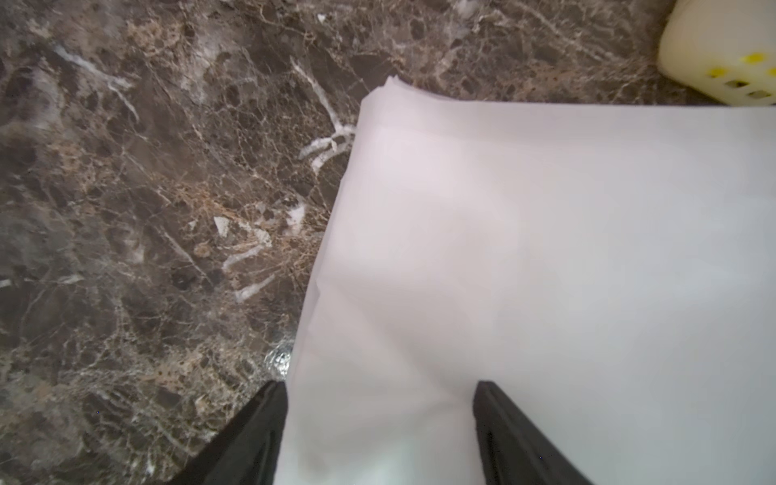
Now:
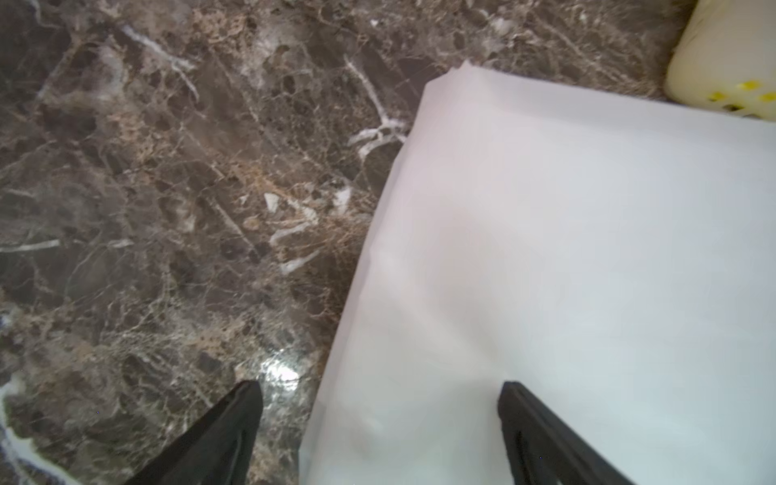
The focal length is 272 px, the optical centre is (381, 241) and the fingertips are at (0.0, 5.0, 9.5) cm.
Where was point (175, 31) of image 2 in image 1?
[109, 47]
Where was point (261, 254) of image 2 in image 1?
[214, 282]
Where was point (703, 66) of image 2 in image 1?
[695, 41]
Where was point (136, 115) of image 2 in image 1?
[75, 143]
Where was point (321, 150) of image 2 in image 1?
[271, 166]
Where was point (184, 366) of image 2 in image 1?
[143, 402]
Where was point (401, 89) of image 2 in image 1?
[355, 90]
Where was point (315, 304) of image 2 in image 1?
[273, 332]
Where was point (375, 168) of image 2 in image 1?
[330, 181]
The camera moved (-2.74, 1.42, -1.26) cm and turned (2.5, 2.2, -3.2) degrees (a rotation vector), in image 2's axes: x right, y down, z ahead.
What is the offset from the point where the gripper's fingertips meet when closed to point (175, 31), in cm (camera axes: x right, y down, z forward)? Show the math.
In image 1: (109, 47)
Lens distortion: small
With the camera's turn undone = (109, 47) rotated by (-2.5, -2.2, 3.2) degrees = (108, 42)
Parallax in x = 108 − 175 = -67 px
Pixels from centre = 108 − 381 = -273 px
Depth = (focal length × move right − pixels from centre × move ahead) ÷ parallax = (272 × (-2.74) − (-273) × (-1.26)) ÷ (-67) = (-745.28 − 343.98) ÷ (-67) = -1089.26 ÷ (-67) = 16.3 cm
Right of the camera ≈ -12.3 cm
Down from the camera ≈ -11.8 cm
Offset = (right, down, depth) − fingertips = (-12.3, -11.8, 16.3) − (0.0, 5.0, 9.5) = (-12.3, -16.8, 6.8) cm
If I closed now, would that point be between the fingertips? no
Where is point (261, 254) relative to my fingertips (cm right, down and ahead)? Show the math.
In image 1: (214, 282)
Lens distortion: small
With the camera's turn undone = (214, 282) rotated by (-2.5, -2.2, 3.2) degrees = (196, 285)
Parallax in x = 196 − 261 = -65 px
Pixels from centre = 196 − 381 = -185 px
Depth = (focal length × move right − pixels from centre × move ahead) ÷ parallax = (272 × (-2.74) − (-185) × (-1.26)) ÷ (-65) = (-745.28 − 233.1) ÷ (-65) = -978.38 ÷ (-65) = 15.1 cm
Right of the camera = (x − centre x) × depth ÷ focal length = (261 − 381) × 15.1 ÷ 272 = -6.7 cm
Down from the camera = (y − centre y) × depth ÷ focal length = (254 − 241) × 15.1 ÷ 272 = 0.7 cm
Offset = (right, down, depth) − fingertips = (-6.7, 0.7, 15.1) − (0.0, 5.0, 9.5) = (-6.7, -4.3, 5.6) cm
If I closed now, would that point be between the fingertips? no
